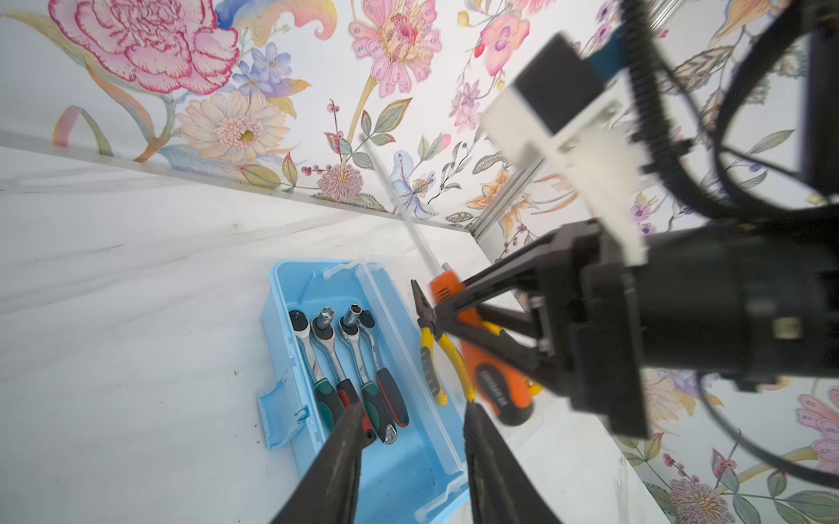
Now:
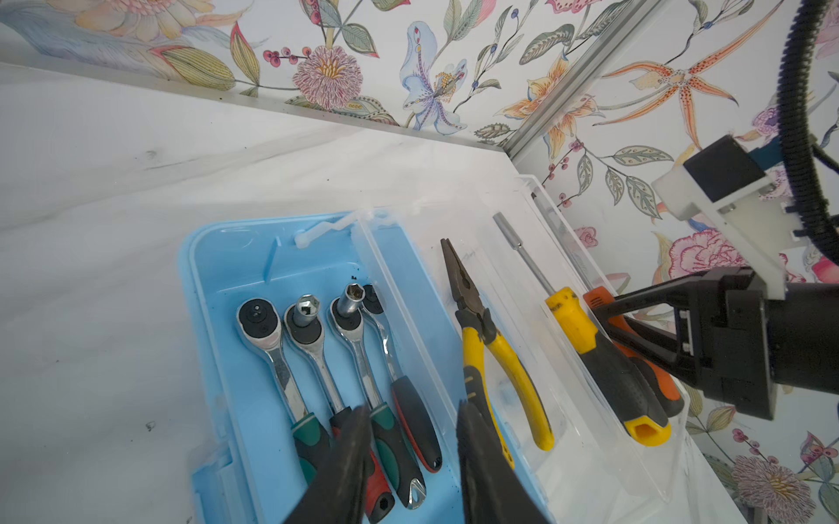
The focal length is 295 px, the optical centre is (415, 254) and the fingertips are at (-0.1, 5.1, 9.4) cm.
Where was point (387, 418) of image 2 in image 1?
[373, 389]
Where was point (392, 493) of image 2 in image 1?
[374, 432]
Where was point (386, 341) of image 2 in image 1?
[374, 345]
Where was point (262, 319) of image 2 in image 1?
[299, 321]
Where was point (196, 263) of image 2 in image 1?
[274, 280]
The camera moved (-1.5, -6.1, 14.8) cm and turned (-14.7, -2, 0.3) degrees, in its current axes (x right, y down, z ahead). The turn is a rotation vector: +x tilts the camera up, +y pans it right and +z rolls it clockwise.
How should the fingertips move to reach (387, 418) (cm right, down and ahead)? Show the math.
Same point in image 1: (373, 389)
Lens distortion: small
Corrected for the turn = (373, 389) rotated by (14.7, 2, -0.3) degrees = (387, 305)
Parallax in y = 305 − 418 = -113 px
Pixels from centre = 305 − 254 = 51 px
Depth = (focal length × move down − pixels from centre × move ahead) / parallax = (295 × (-6.1) − 51 × 14.8) / (-113) = (-1799.5 − 754.8) / (-113) = -2554.3 / (-113) = 22.6 cm
Right of the camera ≈ -2.1 cm
Down from the camera ≈ 11.7 cm
Offset = (right, down, depth) − fingertips = (-2.1, 11.7, 22.6) − (-0.1, 5.1, 9.4) = (-2.0, 6.6, 13.2) cm
Between the fingers? no
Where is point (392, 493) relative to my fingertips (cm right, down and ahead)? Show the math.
Same point in image 1: (374, 432)
Lens distortion: small
Corrected for the turn = (374, 432) rotated by (14.7, 2, -0.3) degrees = (389, 341)
Parallax in y = 341 − 493 = -152 px
Pixels from centre = 341 − 254 = 87 px
Depth = (focal length × move down − pixels from centre × move ahead) / parallax = (295 × (-6.1) − 87 × 14.8) / (-152) = (-1799.5 − 1287.6) / (-152) = -3087.1 / (-152) = 20.3 cm
Right of the camera ≈ -1.6 cm
Down from the camera ≈ 15.4 cm
Offset = (right, down, depth) − fingertips = (-1.6, 15.4, 20.3) − (-0.1, 5.1, 9.4) = (-1.5, 10.3, 10.9) cm
Between the fingers? no
